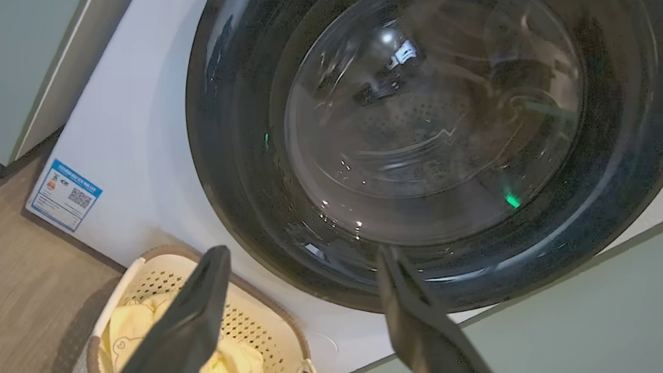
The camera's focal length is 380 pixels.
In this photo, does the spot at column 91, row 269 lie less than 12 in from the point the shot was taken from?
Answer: No.
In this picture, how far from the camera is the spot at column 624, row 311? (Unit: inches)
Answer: 21.8 in from the camera.
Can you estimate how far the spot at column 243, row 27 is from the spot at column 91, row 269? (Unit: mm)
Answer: Straight line: 446 mm.
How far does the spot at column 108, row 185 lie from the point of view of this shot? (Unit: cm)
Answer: The camera is 46.9 cm from the spot at column 108, row 185.
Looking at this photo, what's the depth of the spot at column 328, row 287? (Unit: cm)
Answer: Roughly 49.2 cm.
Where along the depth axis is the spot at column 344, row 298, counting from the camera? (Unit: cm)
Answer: Its depth is about 50.0 cm.
